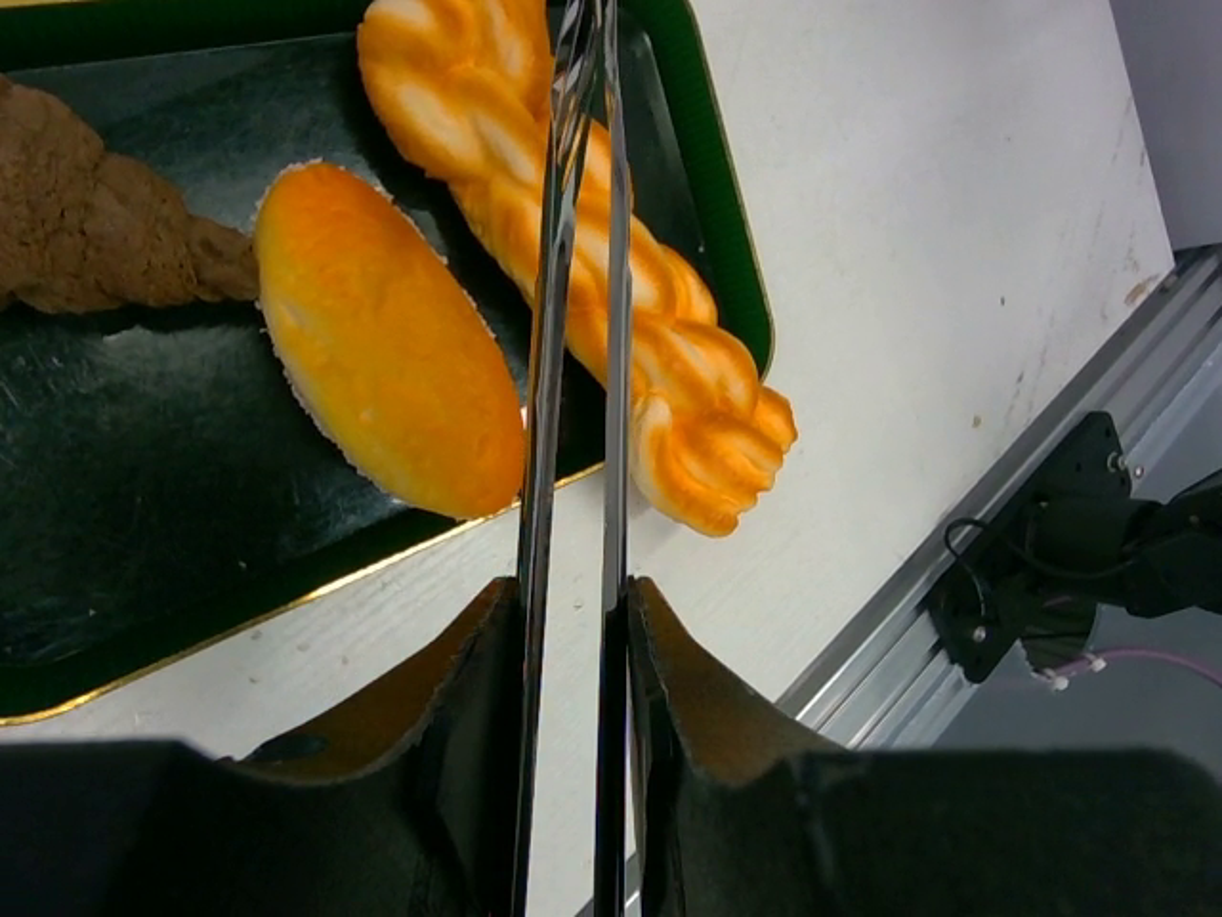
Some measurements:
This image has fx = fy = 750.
### Tell me the x, y and z of the orange oval roll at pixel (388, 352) as seen from the camera, in cm, with x right, y down, z forward.
(-6.8, -3.2, 21.4)

### Estimate the offset from the camera to the orange braided loaf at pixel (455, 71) in cm, expressed along x right, y down, z forward.
(-5.6, -13.0, 24.5)

